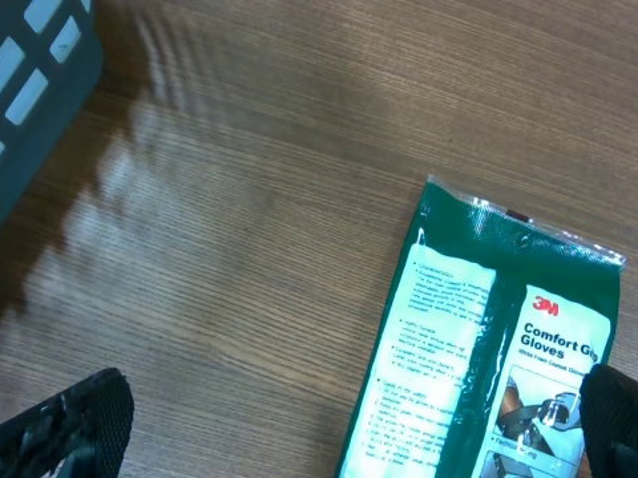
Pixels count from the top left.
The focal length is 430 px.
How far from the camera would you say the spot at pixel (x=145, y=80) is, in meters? Approximately 0.275 meters.
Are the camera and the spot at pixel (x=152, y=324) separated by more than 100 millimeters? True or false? true
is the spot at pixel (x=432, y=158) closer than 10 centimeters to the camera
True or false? false
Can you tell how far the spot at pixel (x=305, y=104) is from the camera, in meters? It's roughly 0.276 meters from the lens.
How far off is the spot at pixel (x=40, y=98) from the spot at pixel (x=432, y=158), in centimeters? Estimated: 21.4 centimeters.
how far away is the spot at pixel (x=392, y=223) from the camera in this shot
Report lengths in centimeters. 26.0 centimeters.
